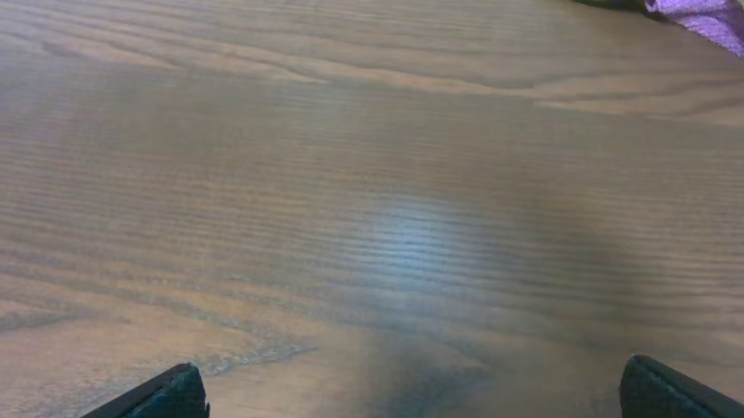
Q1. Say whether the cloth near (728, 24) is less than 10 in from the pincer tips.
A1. no

